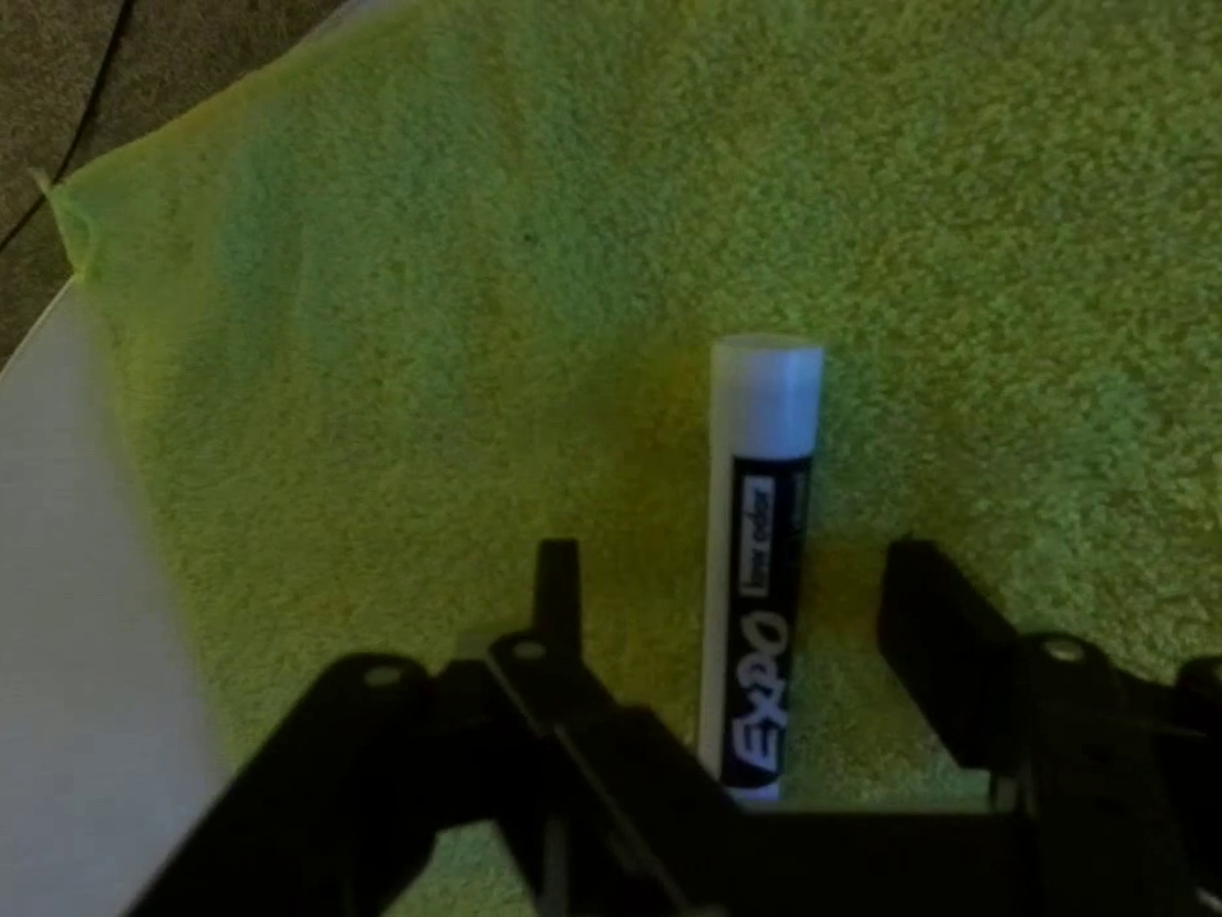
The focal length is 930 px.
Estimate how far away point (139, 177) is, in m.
0.23
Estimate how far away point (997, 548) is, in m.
0.17
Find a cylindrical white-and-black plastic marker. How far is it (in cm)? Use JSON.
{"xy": [763, 364], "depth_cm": 16.6}
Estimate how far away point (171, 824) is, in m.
0.31
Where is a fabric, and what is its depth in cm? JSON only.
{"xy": [424, 256], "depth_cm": 20.0}
